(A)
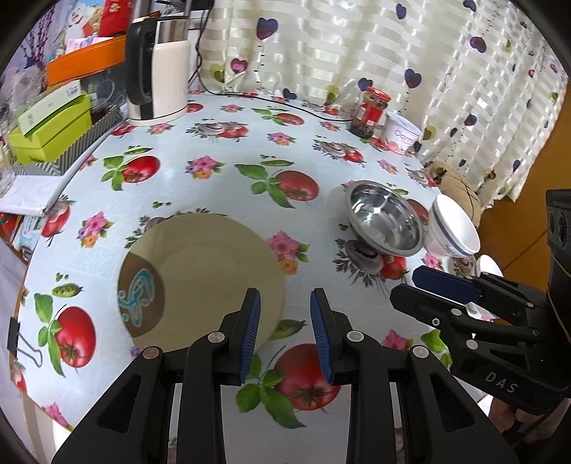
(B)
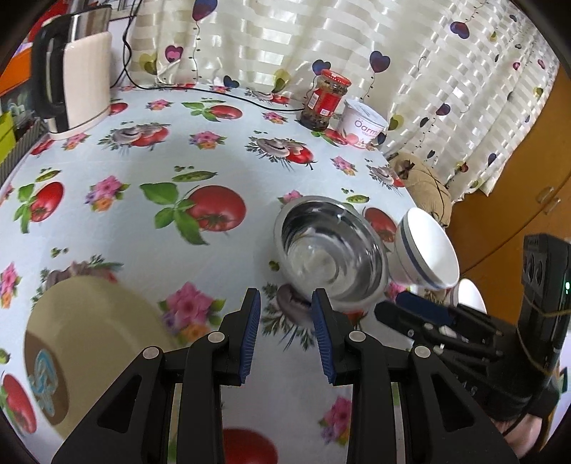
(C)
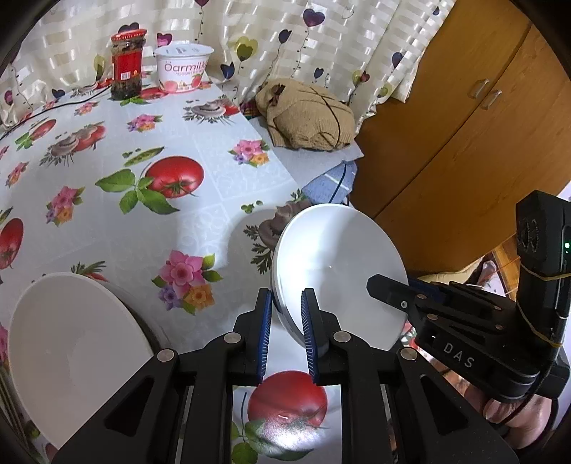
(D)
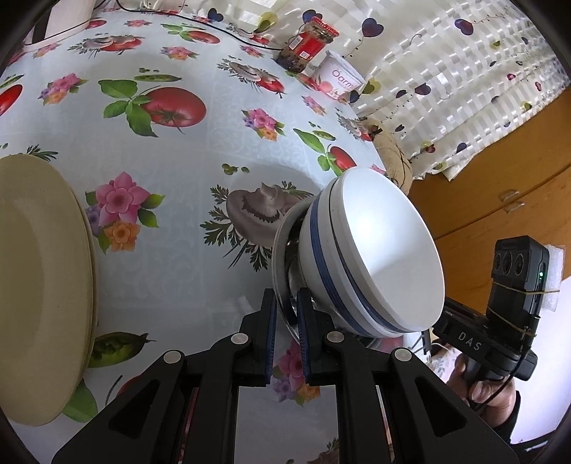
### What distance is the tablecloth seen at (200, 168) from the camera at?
Around 160 mm

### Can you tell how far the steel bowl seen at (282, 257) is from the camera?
Around 131 mm

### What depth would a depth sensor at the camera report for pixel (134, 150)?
Around 129 mm

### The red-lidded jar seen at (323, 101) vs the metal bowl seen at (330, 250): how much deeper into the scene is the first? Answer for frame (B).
Around 120 mm

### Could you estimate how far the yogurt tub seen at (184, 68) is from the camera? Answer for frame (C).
Around 264 mm

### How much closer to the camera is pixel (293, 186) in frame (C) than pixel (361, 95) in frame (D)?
303 mm

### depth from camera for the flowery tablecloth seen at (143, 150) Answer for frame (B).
Around 244 mm

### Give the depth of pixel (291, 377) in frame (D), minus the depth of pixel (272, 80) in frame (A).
-345 mm

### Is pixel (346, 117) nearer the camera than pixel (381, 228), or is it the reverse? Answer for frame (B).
Pixel (381, 228)

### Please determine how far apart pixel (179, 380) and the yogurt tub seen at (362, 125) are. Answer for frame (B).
Around 502 mm

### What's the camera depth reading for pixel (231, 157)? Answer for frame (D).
Around 182 mm

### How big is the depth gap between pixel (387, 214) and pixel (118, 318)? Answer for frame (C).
Around 790 mm

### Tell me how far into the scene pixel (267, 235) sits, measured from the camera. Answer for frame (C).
Around 216 mm

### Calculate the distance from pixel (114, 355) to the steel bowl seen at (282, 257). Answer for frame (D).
Around 119 mm

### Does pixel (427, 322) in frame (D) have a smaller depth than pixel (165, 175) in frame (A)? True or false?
True

